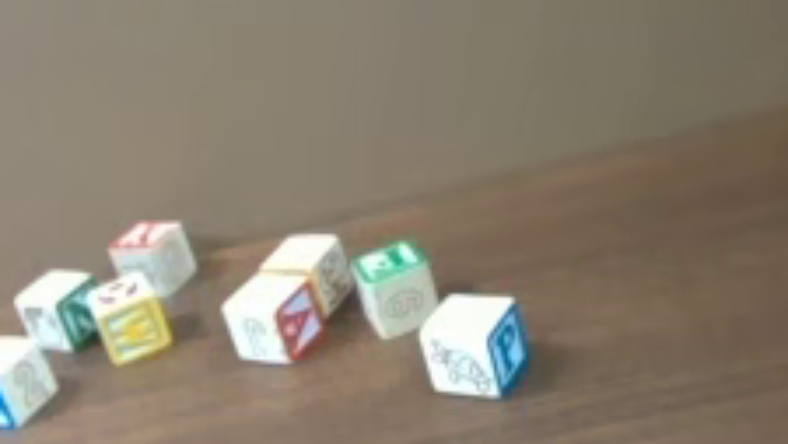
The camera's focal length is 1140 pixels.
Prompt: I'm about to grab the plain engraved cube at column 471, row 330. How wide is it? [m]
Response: Looks like 0.042 m.

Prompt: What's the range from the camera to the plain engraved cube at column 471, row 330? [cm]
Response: The depth is 44.7 cm.

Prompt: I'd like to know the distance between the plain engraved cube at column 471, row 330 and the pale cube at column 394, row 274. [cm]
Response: ~7.0 cm

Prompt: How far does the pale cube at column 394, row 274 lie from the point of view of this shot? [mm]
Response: It's roughly 507 mm from the lens.

